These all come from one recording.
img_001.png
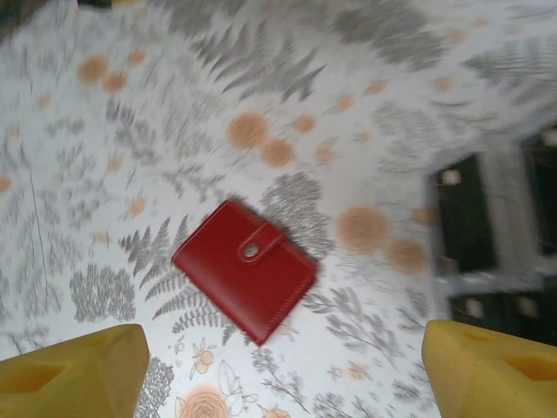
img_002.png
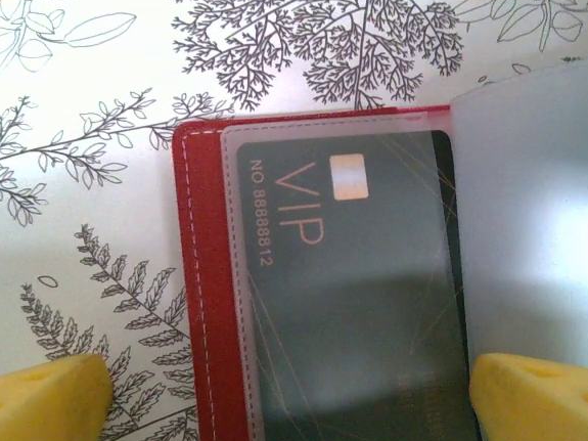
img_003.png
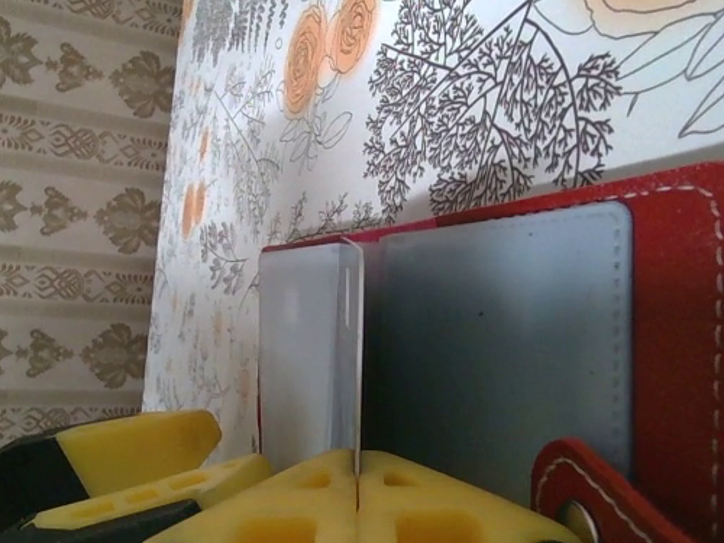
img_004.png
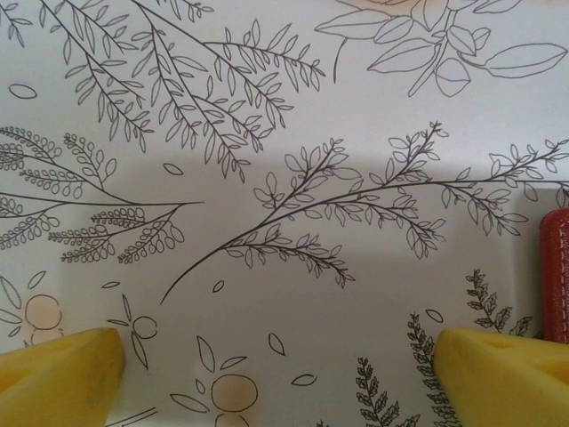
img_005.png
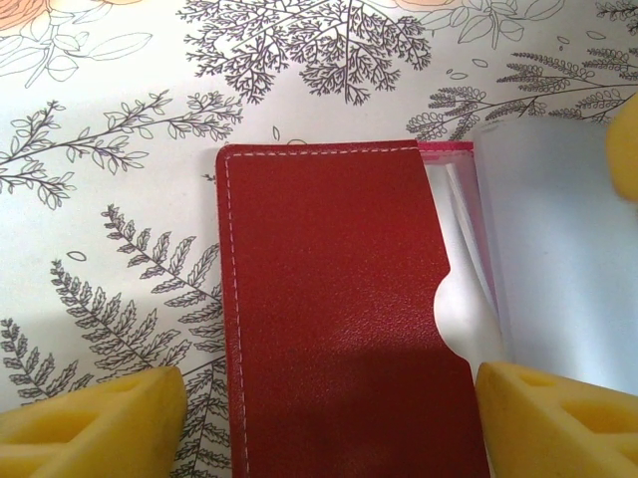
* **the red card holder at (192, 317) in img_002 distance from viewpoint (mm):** 93
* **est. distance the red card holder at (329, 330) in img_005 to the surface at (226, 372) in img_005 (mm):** 26
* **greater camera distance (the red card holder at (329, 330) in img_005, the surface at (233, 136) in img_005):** surface at (233, 136) in img_005
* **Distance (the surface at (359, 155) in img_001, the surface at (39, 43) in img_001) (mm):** 426
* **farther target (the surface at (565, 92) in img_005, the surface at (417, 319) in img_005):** surface at (565, 92) in img_005
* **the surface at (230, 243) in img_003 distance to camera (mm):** 276
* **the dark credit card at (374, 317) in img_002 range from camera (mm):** 93
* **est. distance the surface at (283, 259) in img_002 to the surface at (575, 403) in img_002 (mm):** 61
